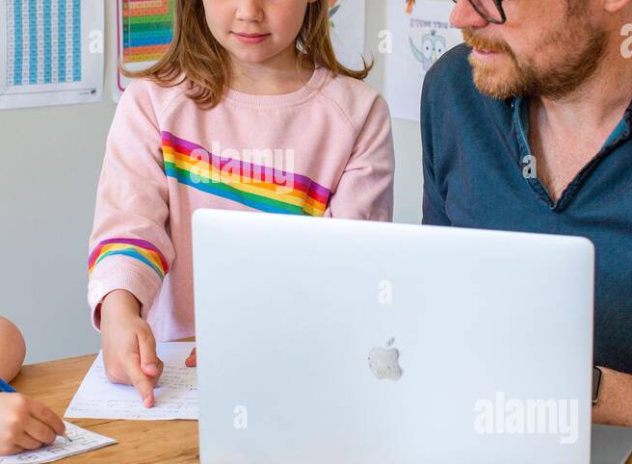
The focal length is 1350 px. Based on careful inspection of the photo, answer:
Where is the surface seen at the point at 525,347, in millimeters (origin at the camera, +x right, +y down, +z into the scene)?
(175, 96, 1146)

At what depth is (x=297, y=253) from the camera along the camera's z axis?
1.20m

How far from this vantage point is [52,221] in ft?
9.60

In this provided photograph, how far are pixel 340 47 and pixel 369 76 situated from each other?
0.40 feet

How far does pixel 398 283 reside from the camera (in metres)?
1.17

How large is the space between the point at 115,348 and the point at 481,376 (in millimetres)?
572

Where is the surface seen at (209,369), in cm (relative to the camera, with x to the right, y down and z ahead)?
(-10, 13, 127)

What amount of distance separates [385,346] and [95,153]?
188 cm

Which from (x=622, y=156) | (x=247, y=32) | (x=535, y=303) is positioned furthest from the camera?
(x=247, y=32)

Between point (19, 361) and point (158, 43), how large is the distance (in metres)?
1.47

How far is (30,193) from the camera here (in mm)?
2884

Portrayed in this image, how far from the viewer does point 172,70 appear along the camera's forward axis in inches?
80.4

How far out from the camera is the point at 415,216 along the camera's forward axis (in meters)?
3.29

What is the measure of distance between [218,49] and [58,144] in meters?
0.96

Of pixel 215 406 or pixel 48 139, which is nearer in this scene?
pixel 215 406

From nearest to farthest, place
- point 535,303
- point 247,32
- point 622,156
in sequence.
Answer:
point 535,303
point 622,156
point 247,32

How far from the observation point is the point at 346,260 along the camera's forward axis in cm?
118

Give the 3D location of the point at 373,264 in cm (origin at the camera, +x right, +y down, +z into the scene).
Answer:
(5, 3, 117)

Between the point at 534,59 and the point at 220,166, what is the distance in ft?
1.84

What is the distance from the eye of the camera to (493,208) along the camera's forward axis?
1720 mm

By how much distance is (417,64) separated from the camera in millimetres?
3210

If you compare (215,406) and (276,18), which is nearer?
(215,406)

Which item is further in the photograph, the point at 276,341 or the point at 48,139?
the point at 48,139
